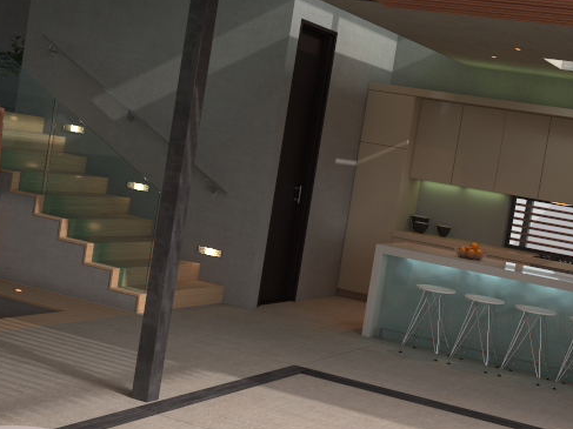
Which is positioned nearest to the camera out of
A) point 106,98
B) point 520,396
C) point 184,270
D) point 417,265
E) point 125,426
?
point 125,426

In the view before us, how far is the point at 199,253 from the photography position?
35.6 ft

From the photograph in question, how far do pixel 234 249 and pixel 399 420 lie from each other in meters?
3.96

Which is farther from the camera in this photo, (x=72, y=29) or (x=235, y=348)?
(x=72, y=29)

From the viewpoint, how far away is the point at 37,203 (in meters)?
10.0

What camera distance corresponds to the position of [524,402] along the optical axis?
26.5ft

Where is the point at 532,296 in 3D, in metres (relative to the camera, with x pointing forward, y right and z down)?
(9.37, 2.25, 0.76)

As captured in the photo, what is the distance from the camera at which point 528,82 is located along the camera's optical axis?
39.1 ft

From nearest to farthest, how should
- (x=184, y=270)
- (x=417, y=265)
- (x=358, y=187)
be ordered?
1. (x=417, y=265)
2. (x=184, y=270)
3. (x=358, y=187)

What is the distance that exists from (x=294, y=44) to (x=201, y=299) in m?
2.71

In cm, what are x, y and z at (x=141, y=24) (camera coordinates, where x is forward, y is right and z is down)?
(1124, -152, -202)

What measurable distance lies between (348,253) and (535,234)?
87.5 inches

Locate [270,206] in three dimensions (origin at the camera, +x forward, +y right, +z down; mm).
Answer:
(10646, -161, -84)

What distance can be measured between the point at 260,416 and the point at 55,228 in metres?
3.96

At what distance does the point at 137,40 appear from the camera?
11.3 meters

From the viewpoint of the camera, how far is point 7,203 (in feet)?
33.5

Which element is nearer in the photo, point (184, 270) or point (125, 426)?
point (125, 426)

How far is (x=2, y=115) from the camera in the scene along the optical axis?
10.1 meters

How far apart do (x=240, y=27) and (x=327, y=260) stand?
295cm

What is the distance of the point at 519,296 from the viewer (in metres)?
9.42

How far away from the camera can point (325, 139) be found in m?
11.5

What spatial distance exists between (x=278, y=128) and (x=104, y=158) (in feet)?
5.83
